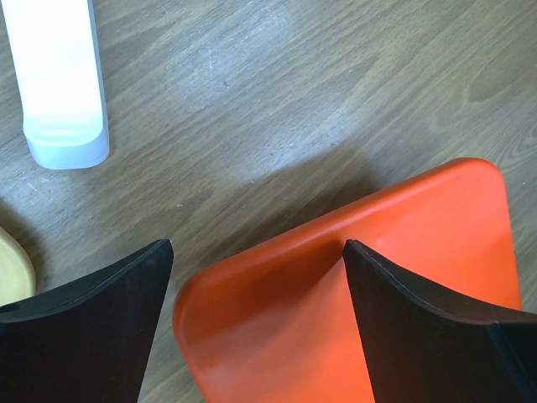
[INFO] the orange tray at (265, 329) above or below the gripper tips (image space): below
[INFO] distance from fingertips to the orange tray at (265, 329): 4 centimeters
